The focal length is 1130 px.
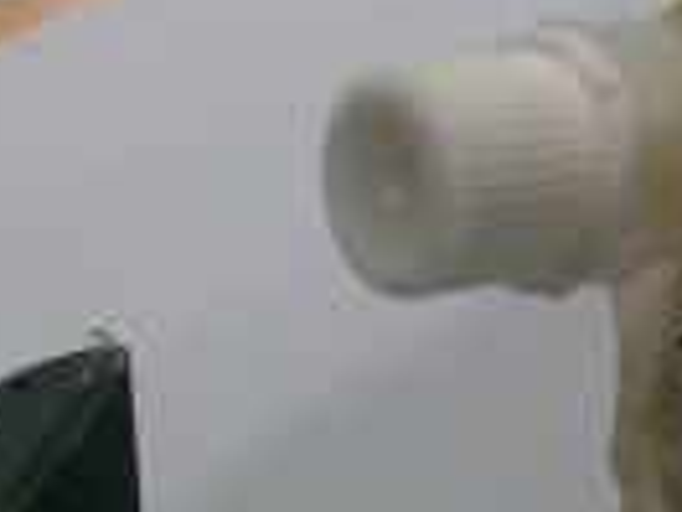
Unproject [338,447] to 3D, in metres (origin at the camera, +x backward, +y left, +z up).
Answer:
(-0.256, 0.000, -0.044)

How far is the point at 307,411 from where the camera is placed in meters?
0.266

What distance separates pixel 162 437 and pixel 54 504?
18.7cm

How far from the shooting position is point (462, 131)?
8.7cm

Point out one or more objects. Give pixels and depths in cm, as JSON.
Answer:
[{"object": "white screw cap", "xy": [462, 193], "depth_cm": 8.8}]

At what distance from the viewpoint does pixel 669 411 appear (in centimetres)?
12.1

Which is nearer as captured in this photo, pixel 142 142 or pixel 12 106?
pixel 142 142

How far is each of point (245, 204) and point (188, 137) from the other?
0.146ft

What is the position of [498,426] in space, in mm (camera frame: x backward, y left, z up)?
(-253, -36, -39)

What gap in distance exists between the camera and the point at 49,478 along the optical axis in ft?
0.274

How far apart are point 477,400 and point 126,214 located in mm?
132

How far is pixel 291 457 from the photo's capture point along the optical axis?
25.7 cm

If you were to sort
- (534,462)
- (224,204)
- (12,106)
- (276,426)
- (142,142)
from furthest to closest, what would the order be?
(12,106) > (142,142) > (224,204) > (276,426) > (534,462)

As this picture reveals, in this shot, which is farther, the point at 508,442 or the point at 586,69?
the point at 508,442

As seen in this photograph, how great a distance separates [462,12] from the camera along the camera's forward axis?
399mm

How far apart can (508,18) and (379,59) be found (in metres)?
0.047

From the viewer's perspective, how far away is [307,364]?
279 mm

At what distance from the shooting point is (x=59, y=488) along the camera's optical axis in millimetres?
85
